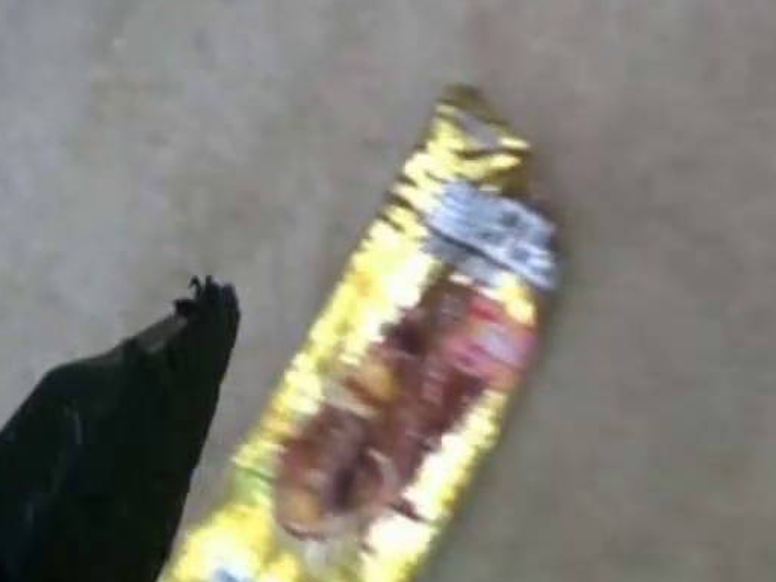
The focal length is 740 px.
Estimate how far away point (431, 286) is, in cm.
25.9
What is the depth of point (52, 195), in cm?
34.3
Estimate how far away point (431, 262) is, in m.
0.26
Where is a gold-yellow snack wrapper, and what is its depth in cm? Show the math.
Position in the image: (374, 417)
Edges: (274, 392), (457, 498)
Apparent span = √((457 - 274)² + (498 - 392)²) = 211 px
Actual span ≈ 7.6 cm
Depth = focal length · actual span / apparent span = 740 · 7.6 / 211 = 26.7 cm
